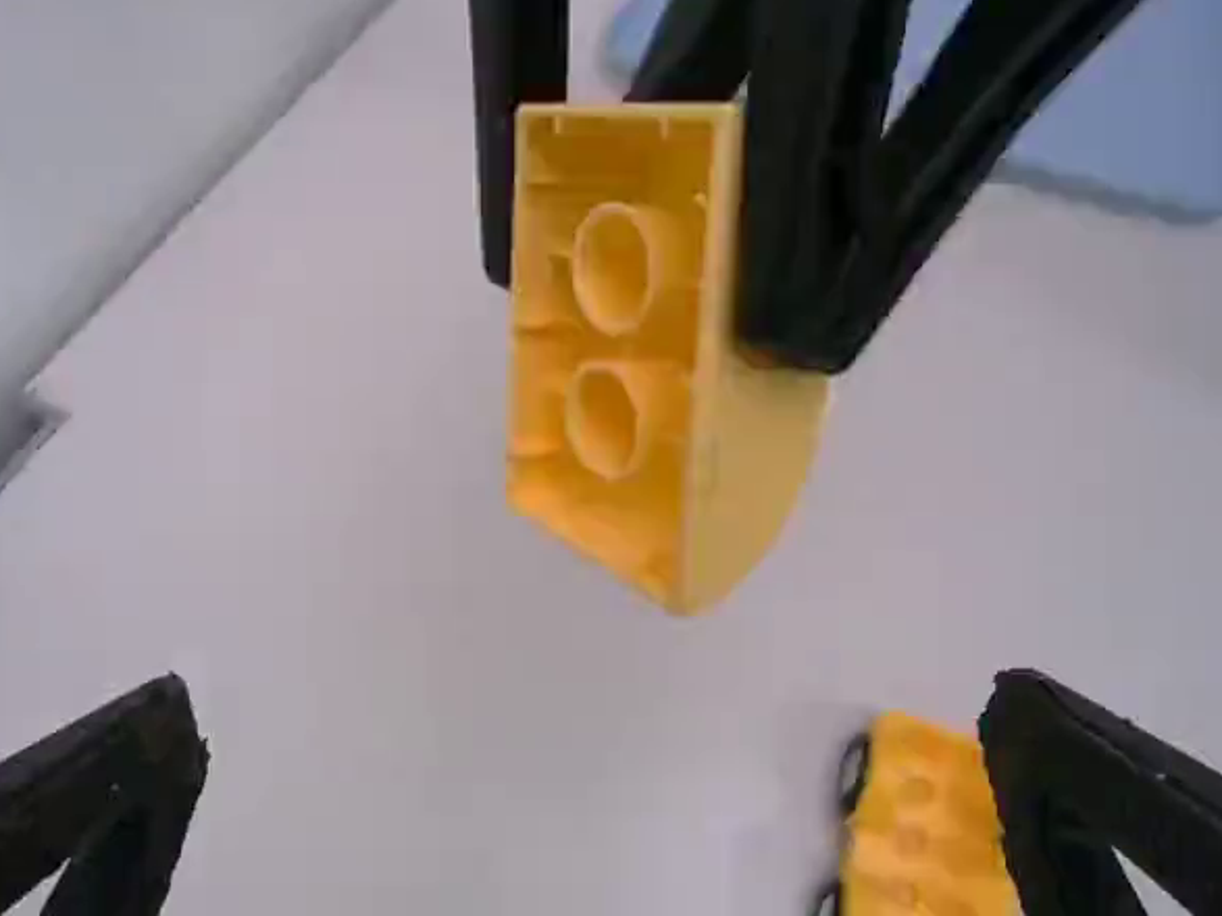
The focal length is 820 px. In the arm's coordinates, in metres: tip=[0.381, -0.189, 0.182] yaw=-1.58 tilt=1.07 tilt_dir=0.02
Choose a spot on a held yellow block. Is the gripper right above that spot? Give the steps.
Held yellow block: at (615, 346)
Going straight down, the gripper lands at: (639, 898)
Offset right in the picture ≈ 0.005 m (measured parallel to the ground, though from here the point appears left of the landing spot)
Offset up in the picture ≈ 0.028 m
Picture right, in the arm's axes = (cos(yaw), sin(yaw)) = (cos(-1.58), sin(-1.58)) = (-0.009, -1.000)
Picture up, in the arm's axes = (-sin(yaw), cos(yaw)) = (1.000, -0.009)
Move = offset right · picture right + offset up · picture up = 0.005 · (-0.009, -1.000) + 0.028 · (1.000, -0.009) = (0.028, -0.005) m
New position = tip + move = (0.381, -0.189) + (0.028, -0.005) = (0.409, -0.194) m
Distance to move = √(0.028² + (-0.005)²) = 0.028 m
Lined up (within 0.02 m)? 0.028 ≥ 0.02, so no
